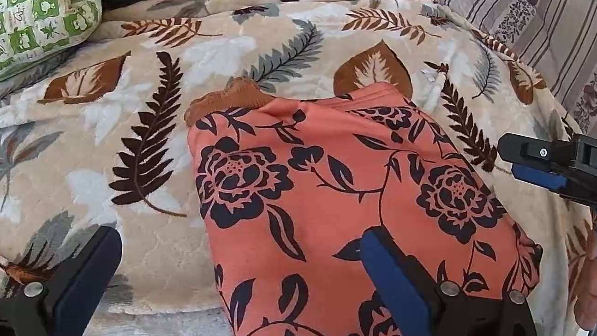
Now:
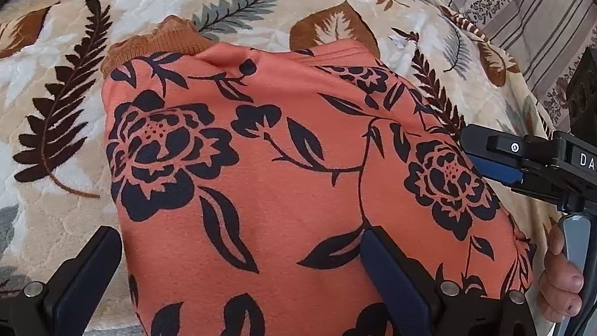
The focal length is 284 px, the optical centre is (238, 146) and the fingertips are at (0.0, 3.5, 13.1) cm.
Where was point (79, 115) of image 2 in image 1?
[165, 153]
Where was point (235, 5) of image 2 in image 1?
[286, 54]
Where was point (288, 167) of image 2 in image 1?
[328, 190]
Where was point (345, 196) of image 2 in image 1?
[369, 210]
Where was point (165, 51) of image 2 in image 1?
[236, 107]
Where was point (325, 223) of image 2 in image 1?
[353, 228]
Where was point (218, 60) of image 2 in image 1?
[276, 112]
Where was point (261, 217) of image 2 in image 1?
[308, 224]
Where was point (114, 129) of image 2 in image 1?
[201, 165]
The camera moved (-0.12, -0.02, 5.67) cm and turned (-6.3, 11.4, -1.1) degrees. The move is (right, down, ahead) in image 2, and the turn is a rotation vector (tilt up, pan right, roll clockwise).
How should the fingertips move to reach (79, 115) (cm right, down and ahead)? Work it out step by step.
Match in image 1: (165, 153)
Lens distortion: too large to triangulate
Estimated depth ≈ 18.8 cm
Right of the camera ≈ -11.9 cm
Down from the camera ≈ -2.3 cm
From the fingertips = (right, down, depth) - fingertips = (-11.9, -2.3, 18.8) - (0.0, 3.5, 13.1) = (-11.9, -5.8, 5.7) cm
Is that point where the fingertips would close? no
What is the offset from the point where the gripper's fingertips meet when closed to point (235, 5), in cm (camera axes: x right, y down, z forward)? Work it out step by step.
Match in image 1: (286, 54)
Lens distortion: too large to triangulate
Estimated depth ≈ 30.1 cm
Right of the camera ≈ -0.3 cm
Down from the camera ≈ -16.5 cm
From the fingertips = (right, down, depth) - fingertips = (-0.3, -16.5, 30.1) - (0.0, 3.5, 13.1) = (-0.3, -20.0, 17.0) cm
Is that point where the fingertips would close? no
